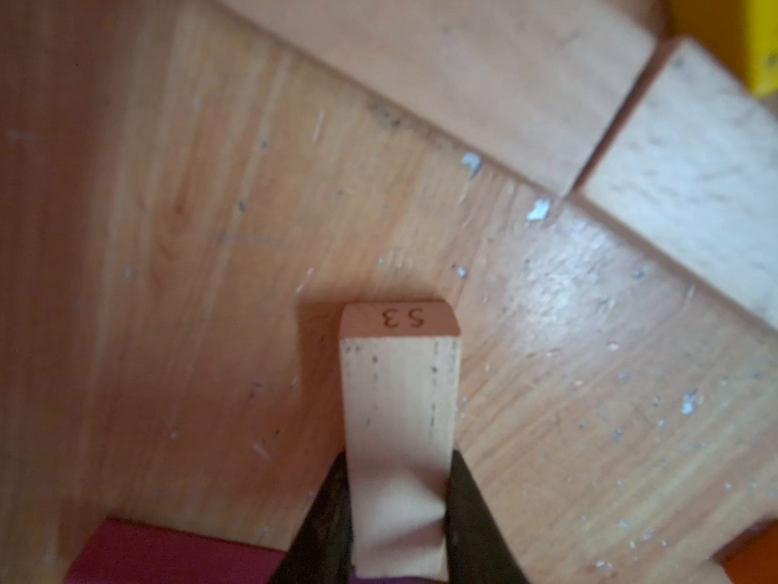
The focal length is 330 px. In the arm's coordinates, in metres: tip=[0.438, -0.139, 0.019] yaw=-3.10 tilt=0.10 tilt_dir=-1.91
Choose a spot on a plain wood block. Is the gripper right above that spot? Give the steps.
Plain wood block: pixel (399, 399)
Spot straight below the gripper: (400, 467)
Gap right in the image ≈ 0.000 m
Gap up in the image ≈ 0.035 m
Image right, in the arm's axes = (cos(yaw), sin(yaw)) = (cos(-3.10), sin(-3.10)) = (-0.999, -0.042)
Image up, in the arm's axes = (-sin(yaw), cos(yaw)) = (0.042, -0.999)
Move = gap right × image right + gap up × image up = 0.000 × (-0.999, -0.042) + 0.035 × (0.042, -0.999) = (0.001, -0.035) m
Target = tip + move = (0.438, -0.139) + (0.001, -0.035) = (0.439, -0.174) m
Distance to move = √(0.001² + (-0.035)²) = 0.035 m
Lined up (within 0.02 m)? 0.035 ≥ 0.02, so no
